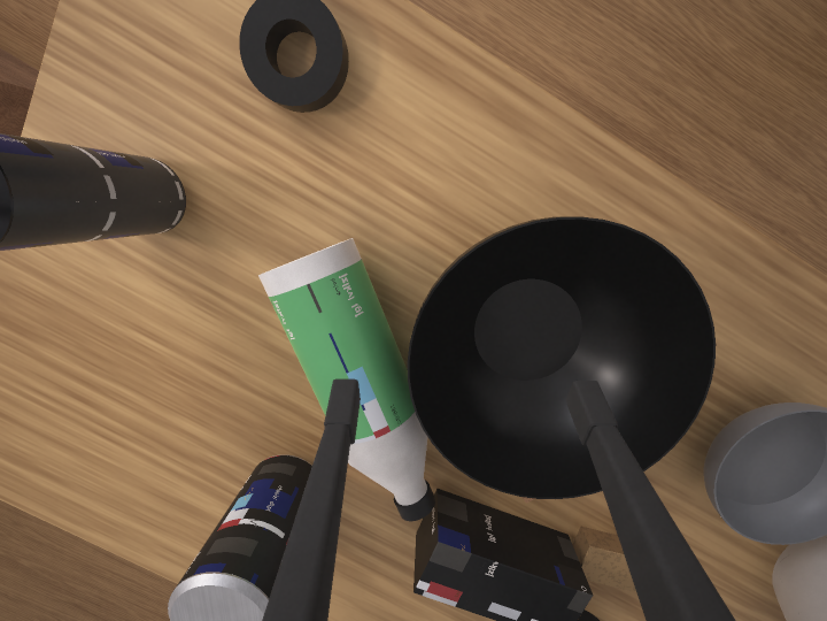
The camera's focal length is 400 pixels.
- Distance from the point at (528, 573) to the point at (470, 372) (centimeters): 15.2 cm
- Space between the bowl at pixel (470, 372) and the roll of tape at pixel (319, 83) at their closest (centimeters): 13.5 cm
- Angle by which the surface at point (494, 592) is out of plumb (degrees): 90°
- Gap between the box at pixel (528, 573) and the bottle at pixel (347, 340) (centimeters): 1.4 cm
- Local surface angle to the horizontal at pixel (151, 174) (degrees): 90°
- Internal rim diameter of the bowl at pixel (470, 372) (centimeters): 17.2 cm
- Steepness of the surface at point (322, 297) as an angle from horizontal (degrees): 16°
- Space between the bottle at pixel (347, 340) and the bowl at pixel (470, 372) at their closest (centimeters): 1.2 cm
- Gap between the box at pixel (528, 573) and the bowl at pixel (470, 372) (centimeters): 7.1 cm
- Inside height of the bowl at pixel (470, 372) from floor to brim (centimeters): 7.6 cm
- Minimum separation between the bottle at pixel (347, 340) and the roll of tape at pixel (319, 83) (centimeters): 8.8 cm
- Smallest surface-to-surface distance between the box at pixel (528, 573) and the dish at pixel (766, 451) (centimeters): 11.1 cm
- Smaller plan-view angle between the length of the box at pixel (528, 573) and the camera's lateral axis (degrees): 21°
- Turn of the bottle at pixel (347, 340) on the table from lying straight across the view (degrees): 69°
